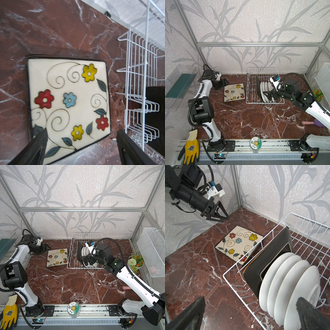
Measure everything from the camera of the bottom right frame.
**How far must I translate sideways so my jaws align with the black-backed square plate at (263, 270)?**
1.6 in right

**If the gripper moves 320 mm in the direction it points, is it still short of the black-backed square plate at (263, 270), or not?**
nope

